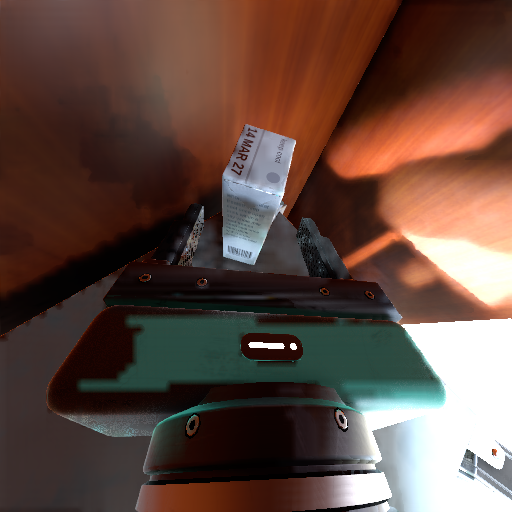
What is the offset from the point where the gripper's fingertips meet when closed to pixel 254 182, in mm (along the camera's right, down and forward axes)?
(2, -13, -52)

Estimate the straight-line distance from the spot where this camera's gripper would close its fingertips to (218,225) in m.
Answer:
0.09

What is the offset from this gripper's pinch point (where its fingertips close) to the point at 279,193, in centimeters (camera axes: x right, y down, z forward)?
(1.7, -0.7, -5.1)

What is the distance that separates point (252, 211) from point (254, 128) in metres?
0.06

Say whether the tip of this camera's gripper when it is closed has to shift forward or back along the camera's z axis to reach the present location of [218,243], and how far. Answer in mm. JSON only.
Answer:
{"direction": "forward", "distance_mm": 66}

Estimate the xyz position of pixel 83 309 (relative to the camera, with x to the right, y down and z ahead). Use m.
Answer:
(-0.167, 0.052, 0.179)

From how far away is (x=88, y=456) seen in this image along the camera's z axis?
0.465 ft

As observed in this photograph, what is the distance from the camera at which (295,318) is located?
66 mm

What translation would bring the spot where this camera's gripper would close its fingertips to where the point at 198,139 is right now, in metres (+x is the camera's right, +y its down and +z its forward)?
(-0.058, -0.093, 0.035)

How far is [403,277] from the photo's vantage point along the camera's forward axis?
45.7 centimetres

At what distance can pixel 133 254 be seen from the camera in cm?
26.9

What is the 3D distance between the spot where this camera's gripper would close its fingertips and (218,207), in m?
0.18

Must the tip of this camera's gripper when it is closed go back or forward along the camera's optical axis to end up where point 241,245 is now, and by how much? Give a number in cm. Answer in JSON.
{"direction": "forward", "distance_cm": 2.0}

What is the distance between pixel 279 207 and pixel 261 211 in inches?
0.58

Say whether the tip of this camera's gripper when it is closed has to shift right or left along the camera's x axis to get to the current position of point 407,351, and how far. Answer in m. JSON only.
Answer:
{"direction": "right", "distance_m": 0.053}

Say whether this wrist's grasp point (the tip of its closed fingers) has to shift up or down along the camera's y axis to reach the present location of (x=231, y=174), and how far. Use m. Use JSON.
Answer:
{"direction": "up", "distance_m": 0.018}

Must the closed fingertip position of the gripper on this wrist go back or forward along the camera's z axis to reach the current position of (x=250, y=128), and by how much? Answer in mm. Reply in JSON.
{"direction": "back", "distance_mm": 33}

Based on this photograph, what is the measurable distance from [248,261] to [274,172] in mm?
117

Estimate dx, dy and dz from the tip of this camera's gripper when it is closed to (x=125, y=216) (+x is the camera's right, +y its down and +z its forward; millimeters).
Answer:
(-145, -14, 48)

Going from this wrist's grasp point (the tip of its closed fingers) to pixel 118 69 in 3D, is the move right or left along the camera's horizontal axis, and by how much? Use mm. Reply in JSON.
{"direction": "left", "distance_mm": 86}
